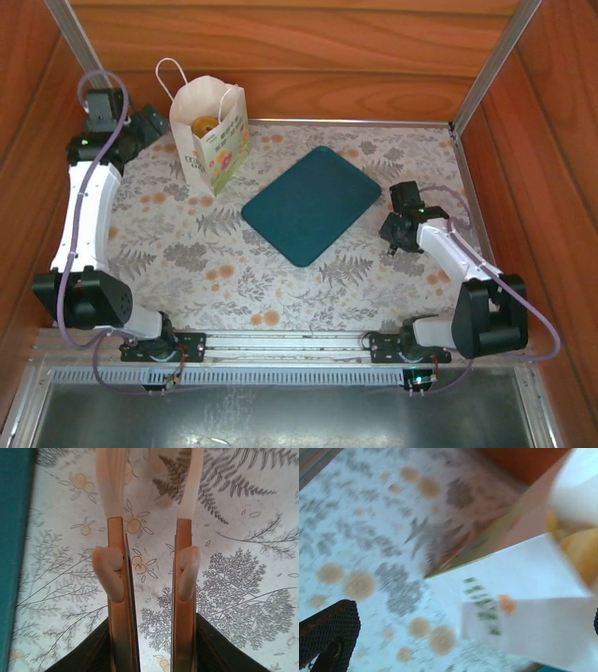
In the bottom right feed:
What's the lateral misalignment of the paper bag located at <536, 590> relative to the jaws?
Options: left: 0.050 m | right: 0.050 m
right: 0.050 m
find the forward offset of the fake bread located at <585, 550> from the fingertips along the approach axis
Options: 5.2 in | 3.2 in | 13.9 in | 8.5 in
8.5 in
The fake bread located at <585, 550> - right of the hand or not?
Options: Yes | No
Yes
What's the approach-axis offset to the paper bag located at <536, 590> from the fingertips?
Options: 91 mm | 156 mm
91 mm
